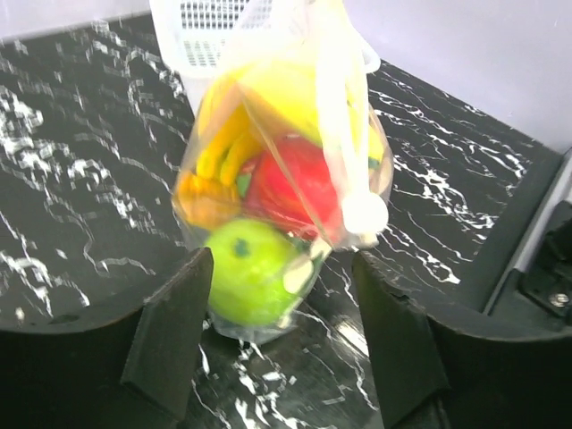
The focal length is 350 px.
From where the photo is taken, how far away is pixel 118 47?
56.2 cm

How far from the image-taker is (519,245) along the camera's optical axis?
0.424 metres

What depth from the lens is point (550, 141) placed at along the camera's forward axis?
630 mm

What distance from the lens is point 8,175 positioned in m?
0.364

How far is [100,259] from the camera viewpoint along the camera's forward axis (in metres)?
0.320

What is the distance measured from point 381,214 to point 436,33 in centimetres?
67.6

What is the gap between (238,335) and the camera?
11.04 inches

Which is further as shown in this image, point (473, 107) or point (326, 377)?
point (473, 107)

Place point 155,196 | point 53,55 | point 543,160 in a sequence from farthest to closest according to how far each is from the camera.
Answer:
point 543,160 > point 53,55 > point 155,196

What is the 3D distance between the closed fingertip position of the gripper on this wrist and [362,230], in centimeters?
3.7

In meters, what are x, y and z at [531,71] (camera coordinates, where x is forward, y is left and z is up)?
(0.598, -0.423, 0.253)

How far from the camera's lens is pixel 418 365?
0.071 m

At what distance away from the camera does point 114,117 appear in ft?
1.478

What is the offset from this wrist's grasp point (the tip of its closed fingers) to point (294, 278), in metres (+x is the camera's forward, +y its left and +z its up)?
(0.083, -0.007, -0.021)

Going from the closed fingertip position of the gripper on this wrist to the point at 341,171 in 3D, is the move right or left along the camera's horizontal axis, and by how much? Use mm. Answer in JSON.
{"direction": "right", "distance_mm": 24}

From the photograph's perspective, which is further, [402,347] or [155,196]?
[155,196]

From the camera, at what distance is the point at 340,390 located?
0.280 meters

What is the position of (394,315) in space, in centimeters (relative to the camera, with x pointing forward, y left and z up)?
(8.8, -2.7, -2.5)

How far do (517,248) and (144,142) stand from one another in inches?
18.68

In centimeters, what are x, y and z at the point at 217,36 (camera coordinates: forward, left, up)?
(62.5, 12.6, 32.8)

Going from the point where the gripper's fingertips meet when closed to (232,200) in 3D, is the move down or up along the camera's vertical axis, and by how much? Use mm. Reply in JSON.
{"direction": "up", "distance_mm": 30}

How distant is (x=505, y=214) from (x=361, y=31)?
0.515m

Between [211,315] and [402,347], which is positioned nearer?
[402,347]

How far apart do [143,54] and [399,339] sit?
24.42 inches

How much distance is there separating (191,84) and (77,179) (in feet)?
0.530

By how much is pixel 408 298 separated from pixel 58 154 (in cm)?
43.1

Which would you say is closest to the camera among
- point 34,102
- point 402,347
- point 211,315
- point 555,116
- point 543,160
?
point 402,347
